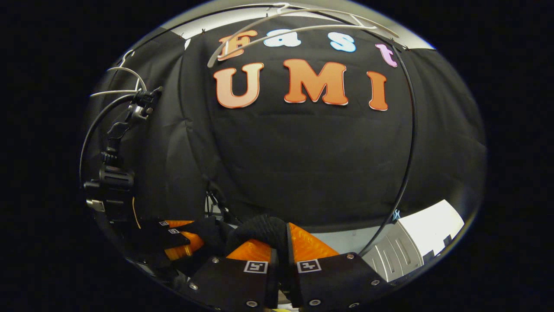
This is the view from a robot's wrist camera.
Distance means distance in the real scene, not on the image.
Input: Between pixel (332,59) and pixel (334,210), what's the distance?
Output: 1.190 m.
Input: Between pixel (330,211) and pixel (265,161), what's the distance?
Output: 0.656 m.
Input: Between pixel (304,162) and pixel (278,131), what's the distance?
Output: 0.260 m.
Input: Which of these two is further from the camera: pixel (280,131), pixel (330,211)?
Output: Pixel (330,211).
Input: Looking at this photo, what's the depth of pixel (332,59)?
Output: 0.581 m.
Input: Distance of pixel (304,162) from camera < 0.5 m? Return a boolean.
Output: False
